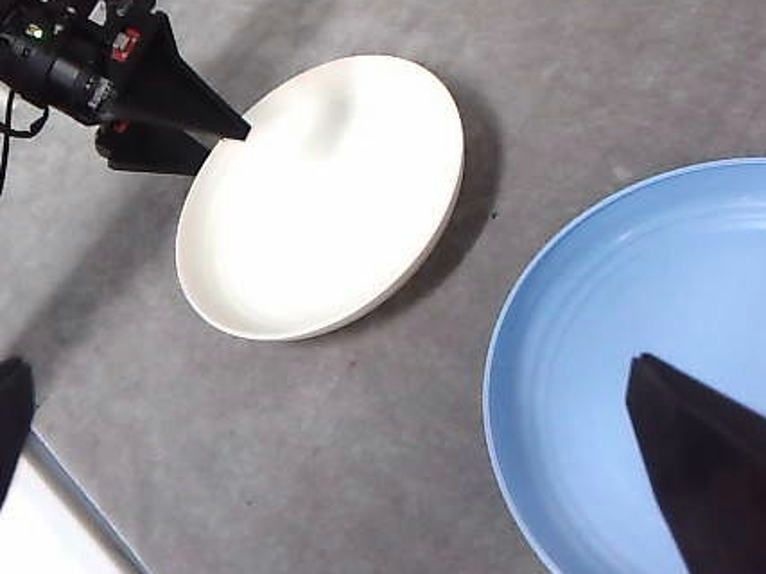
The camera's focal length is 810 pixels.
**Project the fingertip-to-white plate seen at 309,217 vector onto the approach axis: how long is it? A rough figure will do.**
34 cm.

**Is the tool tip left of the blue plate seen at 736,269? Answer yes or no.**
Yes.

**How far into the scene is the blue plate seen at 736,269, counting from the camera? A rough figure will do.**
34 cm.

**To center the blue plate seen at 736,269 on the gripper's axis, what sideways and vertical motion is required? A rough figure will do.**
Right by 17 cm; down by 8 cm.

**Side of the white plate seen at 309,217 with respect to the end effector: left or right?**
Left.

